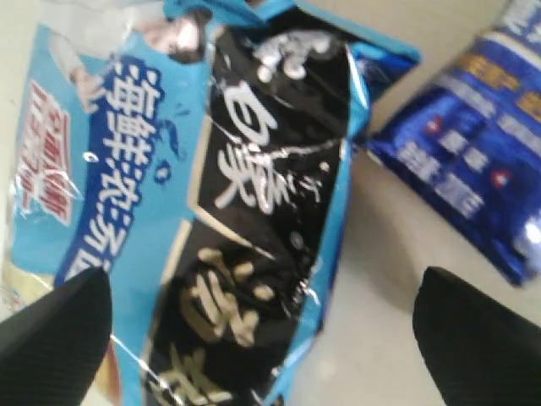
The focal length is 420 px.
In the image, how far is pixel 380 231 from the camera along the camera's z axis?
0.137 meters

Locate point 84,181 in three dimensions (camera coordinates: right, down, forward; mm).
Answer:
(-64, -1, 144)

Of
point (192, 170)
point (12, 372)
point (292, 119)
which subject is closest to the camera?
point (12, 372)

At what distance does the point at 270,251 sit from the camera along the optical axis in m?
0.119

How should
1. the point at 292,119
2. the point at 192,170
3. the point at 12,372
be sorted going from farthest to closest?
the point at 192,170 → the point at 292,119 → the point at 12,372

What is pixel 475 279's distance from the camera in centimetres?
12.2

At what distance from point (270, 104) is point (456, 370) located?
78mm

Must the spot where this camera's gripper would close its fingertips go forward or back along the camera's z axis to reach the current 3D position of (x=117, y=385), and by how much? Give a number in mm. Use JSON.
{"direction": "forward", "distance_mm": 23}

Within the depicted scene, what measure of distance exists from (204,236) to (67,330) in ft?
0.147

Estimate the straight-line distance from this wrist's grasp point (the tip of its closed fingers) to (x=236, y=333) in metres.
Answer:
0.014

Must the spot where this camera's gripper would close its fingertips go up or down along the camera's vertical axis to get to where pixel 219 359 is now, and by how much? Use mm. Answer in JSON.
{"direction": "down", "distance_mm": 18}

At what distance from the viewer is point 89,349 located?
0.106 m

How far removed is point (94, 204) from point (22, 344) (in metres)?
0.071

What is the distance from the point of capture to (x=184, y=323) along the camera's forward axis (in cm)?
12.7

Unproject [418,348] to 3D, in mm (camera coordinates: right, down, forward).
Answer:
(46, 50, 128)

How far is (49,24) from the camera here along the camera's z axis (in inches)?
5.71

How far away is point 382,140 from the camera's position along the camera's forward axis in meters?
0.095

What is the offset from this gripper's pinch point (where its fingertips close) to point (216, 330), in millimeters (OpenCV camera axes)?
(-15, 11, 3)

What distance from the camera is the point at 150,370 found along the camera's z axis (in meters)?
0.131

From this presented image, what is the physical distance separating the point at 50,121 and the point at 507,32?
139 mm

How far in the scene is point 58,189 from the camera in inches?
5.87

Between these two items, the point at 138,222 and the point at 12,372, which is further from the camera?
the point at 138,222

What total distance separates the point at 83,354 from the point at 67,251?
0.186ft

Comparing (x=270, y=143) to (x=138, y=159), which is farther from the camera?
(x=138, y=159)

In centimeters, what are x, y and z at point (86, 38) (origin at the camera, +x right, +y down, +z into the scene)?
(-5.9, -4.8, 13.7)

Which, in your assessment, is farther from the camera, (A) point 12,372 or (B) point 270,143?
(B) point 270,143

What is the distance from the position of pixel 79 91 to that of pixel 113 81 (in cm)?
1.5
